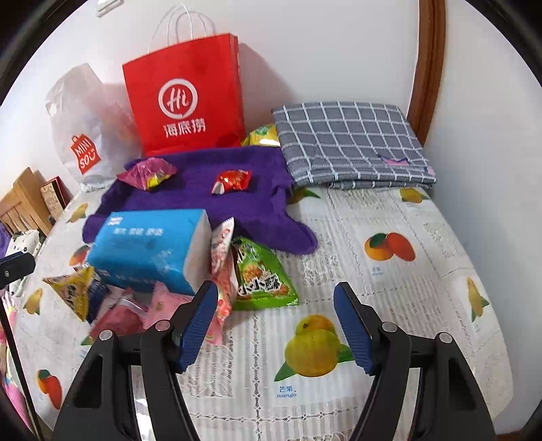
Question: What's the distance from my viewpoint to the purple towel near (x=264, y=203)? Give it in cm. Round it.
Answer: 31 cm.

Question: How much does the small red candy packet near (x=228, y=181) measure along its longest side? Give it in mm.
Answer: 60 mm.

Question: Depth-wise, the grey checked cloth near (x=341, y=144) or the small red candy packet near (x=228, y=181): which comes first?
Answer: The small red candy packet.

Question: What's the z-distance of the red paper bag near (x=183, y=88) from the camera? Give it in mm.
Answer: 290 mm.

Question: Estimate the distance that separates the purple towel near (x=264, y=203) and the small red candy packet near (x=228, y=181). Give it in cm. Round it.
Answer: 7 cm.

